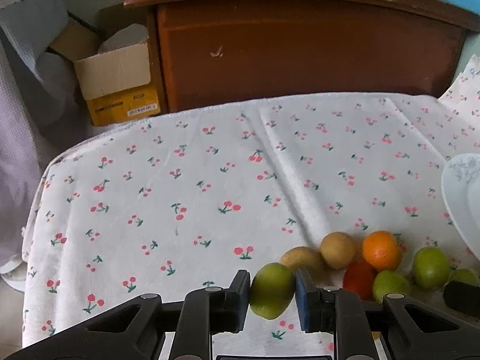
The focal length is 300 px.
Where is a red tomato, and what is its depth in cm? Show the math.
Location: (358, 278)
Edges: (343, 276), (373, 282)
Apparent span = √((373 − 343)² + (282 − 276)²) = 31 px
True span ≈ 2.0 cm
Distance = focal length × true span ÷ apparent span = 300 × 2.0 ÷ 31 = 19.4 cm
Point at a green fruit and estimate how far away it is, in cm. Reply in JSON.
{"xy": [271, 295], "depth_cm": 13.9}
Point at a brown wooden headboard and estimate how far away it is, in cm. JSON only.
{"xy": [302, 47], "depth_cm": 32.1}
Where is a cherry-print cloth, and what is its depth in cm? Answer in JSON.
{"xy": [196, 189], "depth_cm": 25.3}
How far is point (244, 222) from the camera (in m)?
0.233
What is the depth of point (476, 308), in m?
0.139
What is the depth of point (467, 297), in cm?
14.7
